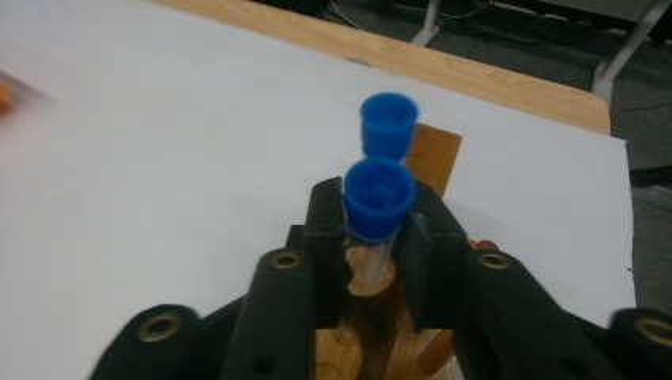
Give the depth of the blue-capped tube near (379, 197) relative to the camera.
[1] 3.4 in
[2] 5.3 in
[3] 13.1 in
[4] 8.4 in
[1] 3.4 in
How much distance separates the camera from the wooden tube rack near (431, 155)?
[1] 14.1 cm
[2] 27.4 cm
[1] 14.1 cm
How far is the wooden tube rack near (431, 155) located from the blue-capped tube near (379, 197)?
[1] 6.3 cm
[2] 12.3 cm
[1] 6.3 cm
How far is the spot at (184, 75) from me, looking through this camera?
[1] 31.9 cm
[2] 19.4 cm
[1] 31.9 cm
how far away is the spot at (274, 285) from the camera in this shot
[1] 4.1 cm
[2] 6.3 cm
[2] 6.3 cm
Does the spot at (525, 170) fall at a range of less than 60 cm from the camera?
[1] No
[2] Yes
[2] Yes
